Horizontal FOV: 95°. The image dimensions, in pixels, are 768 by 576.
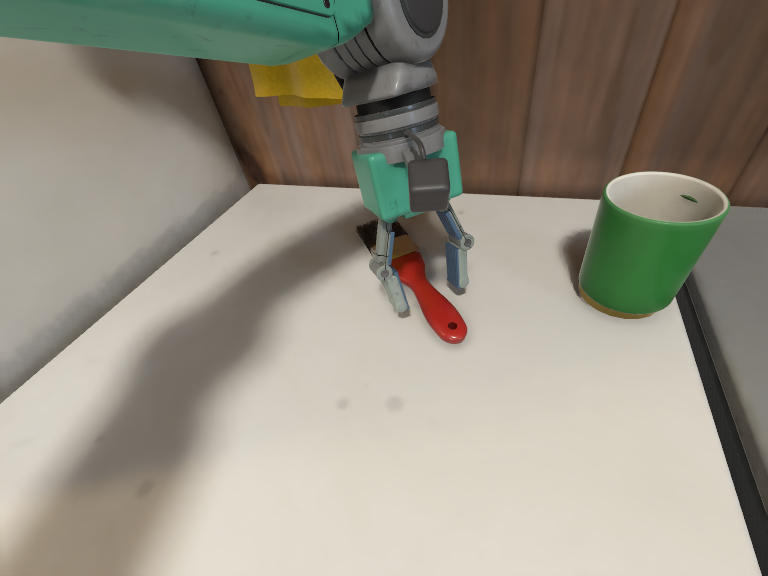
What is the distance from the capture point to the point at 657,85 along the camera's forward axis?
15.19 inches

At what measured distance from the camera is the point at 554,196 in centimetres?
50.5

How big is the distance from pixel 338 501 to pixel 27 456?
275 mm

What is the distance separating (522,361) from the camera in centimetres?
30.3

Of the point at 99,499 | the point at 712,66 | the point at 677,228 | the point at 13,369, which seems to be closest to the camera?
the point at 677,228

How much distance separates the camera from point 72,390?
0.346 m

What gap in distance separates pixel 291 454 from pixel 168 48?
0.858 feet

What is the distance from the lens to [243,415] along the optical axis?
0.301 meters

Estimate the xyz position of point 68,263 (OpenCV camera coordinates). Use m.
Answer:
(-0.373, -0.029, 0.420)

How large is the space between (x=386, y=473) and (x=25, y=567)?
249mm

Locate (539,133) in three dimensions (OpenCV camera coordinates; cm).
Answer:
(19.9, -19.8, 45.6)

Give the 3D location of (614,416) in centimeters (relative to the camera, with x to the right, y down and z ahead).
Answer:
(16.9, 9.4, 26.0)

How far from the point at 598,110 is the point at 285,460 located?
1.622ft

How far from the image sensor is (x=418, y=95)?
0.797ft

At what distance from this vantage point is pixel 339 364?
0.326m

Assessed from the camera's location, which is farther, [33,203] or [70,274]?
[70,274]

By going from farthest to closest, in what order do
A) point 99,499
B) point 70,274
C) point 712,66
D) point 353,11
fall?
1. point 70,274
2. point 712,66
3. point 99,499
4. point 353,11

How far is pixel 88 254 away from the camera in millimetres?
439

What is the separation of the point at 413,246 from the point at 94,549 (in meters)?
0.367

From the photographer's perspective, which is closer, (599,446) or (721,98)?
(599,446)

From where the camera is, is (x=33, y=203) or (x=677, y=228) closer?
(x=677, y=228)

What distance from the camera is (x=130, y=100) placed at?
1.511ft

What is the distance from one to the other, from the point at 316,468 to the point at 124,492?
0.481 ft
